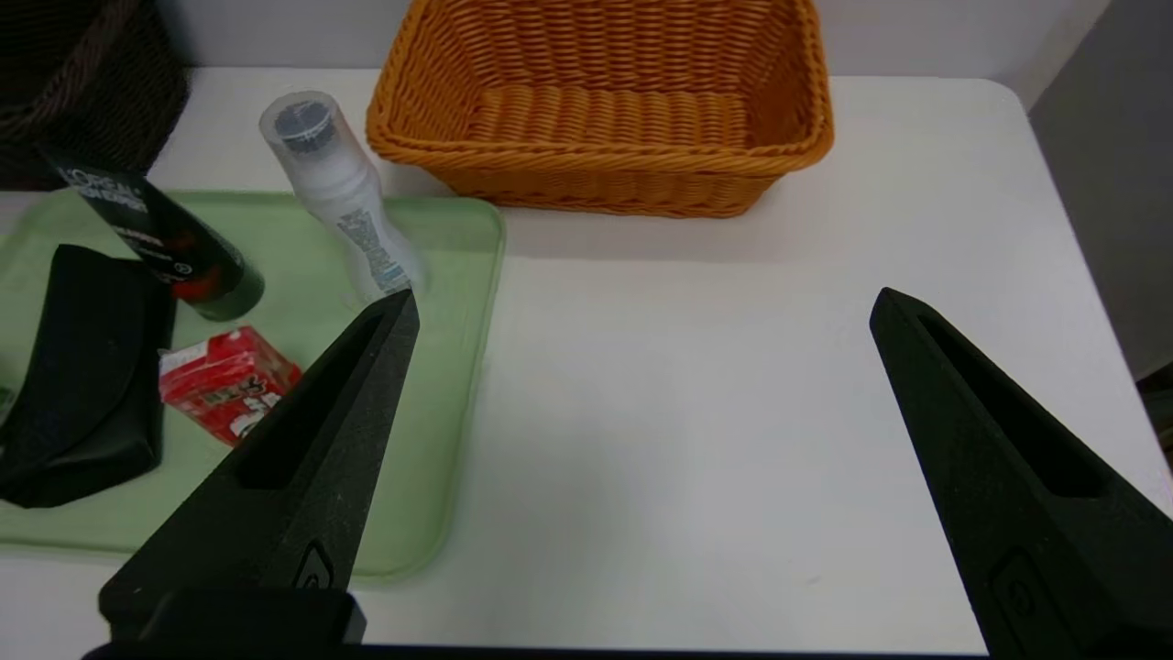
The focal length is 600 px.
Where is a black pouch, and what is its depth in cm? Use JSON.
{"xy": [83, 427], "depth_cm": 34.0}
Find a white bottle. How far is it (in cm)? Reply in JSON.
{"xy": [307, 134], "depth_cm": 28.1}
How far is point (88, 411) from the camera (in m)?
0.345
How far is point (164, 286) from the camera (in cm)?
41.2
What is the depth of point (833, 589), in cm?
31.1
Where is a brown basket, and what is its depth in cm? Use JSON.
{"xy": [612, 106], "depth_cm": 48.8}
